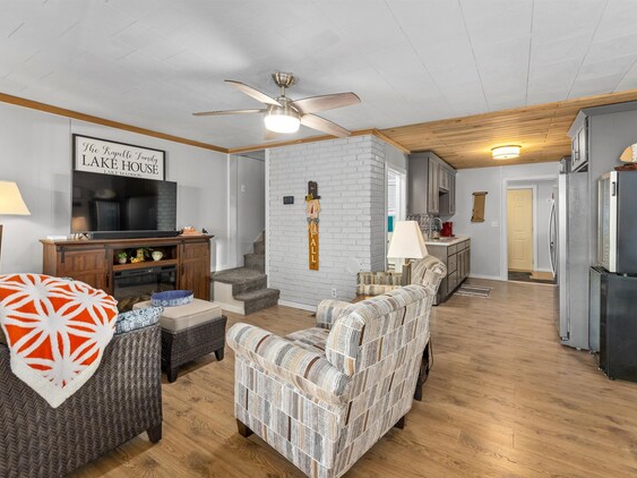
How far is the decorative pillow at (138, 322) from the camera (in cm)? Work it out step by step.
Opposite edges: (115, 324), (162, 312)
Real size ~ 25.3 cm
Apparent size = sqrt((162 - 115)**2 + (324 - 312)**2) = 49 px
Focal length ~ 330 px
Distance = focal length * real size / apparent size = 330 * 25.3 / 49 = 170.4 cm
